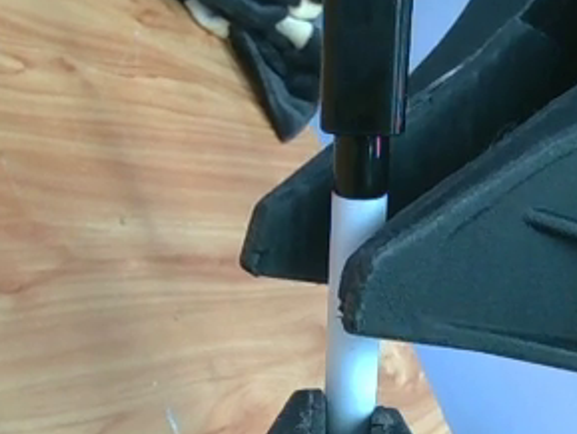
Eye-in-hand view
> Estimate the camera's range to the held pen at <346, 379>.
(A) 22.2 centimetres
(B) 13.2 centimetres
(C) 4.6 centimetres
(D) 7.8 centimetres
B
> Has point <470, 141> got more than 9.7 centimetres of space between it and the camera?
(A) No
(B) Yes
B
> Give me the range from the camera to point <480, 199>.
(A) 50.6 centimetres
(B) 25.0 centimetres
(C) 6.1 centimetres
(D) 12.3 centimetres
D
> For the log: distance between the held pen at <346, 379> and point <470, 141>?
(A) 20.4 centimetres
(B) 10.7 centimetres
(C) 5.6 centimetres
C
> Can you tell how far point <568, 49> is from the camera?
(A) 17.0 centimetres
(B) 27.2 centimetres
A
